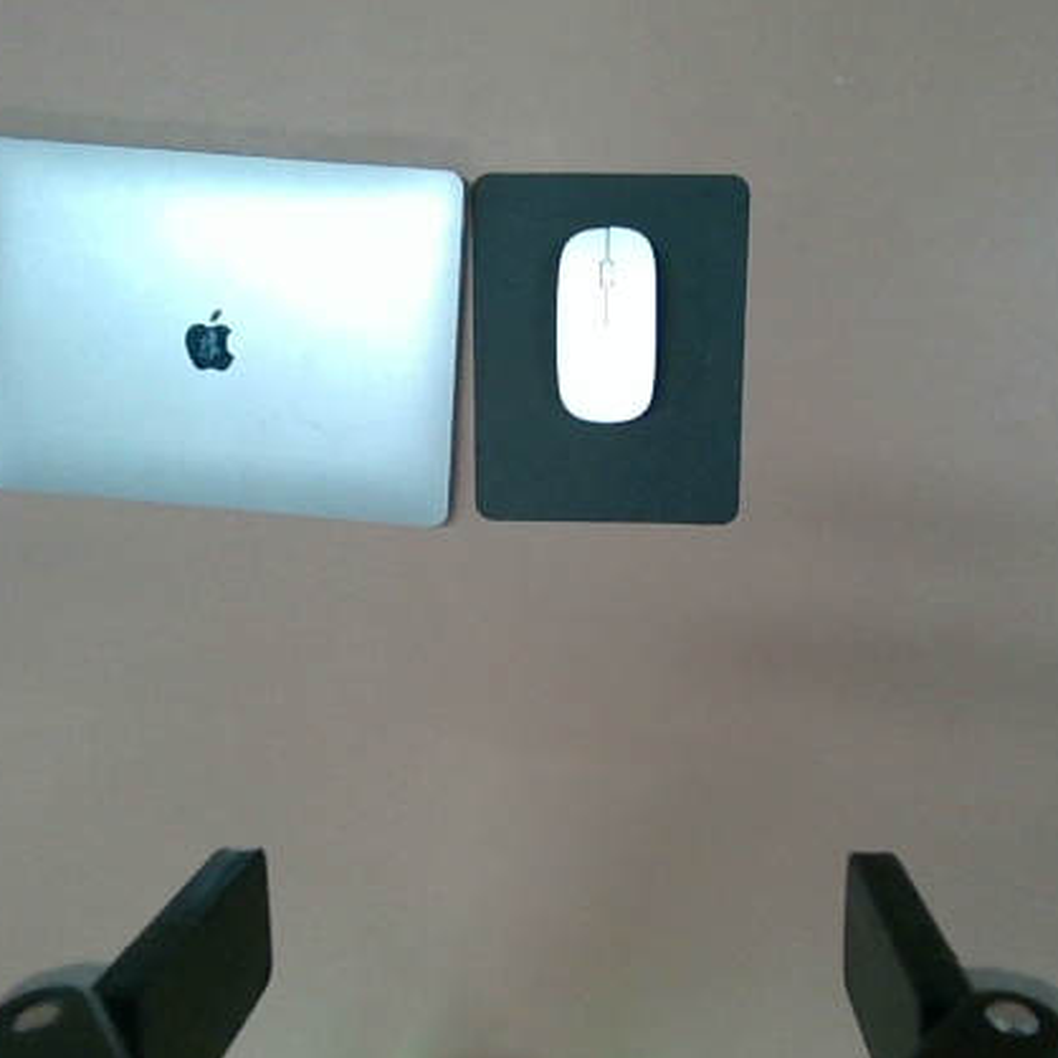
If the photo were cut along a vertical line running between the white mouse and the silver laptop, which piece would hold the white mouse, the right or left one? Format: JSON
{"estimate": "right"}
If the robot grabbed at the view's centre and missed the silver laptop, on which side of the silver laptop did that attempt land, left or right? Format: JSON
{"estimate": "right"}
